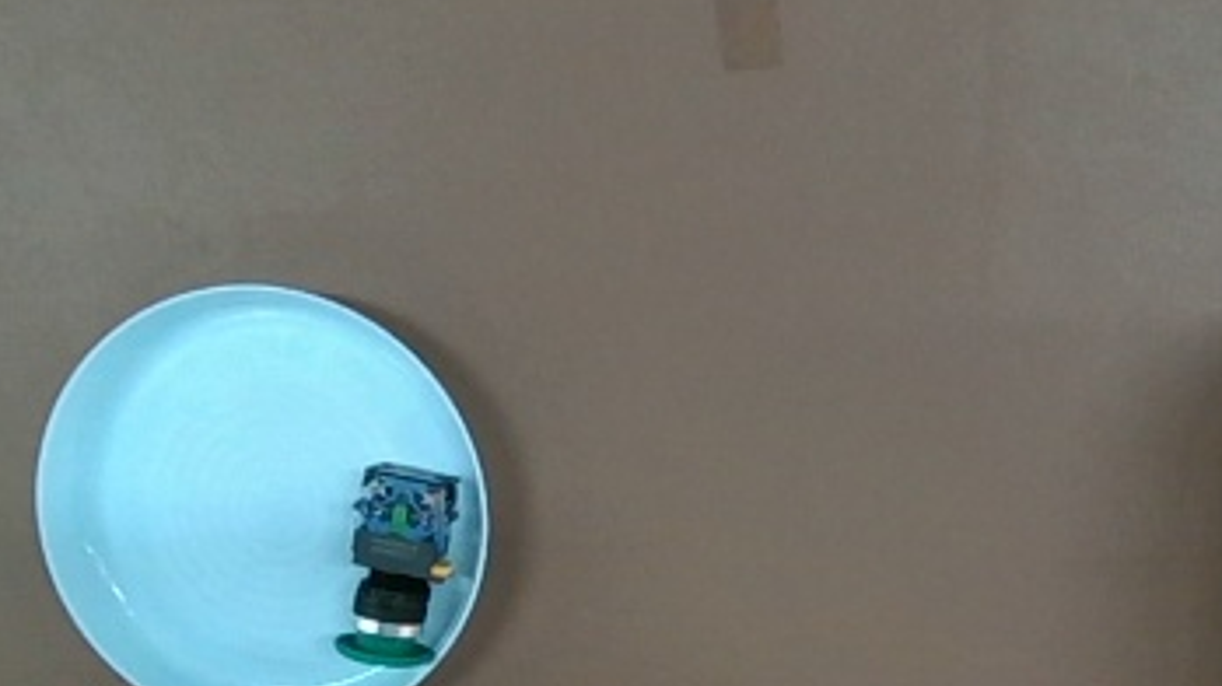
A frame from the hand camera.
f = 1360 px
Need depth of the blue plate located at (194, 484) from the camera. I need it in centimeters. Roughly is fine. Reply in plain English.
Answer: The estimated depth of the blue plate located at (194, 484) from the camera is 56 centimeters.
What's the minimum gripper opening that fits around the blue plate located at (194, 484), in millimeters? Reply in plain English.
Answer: The span of the blue plate located at (194, 484) from edge to edge is 187 millimeters.
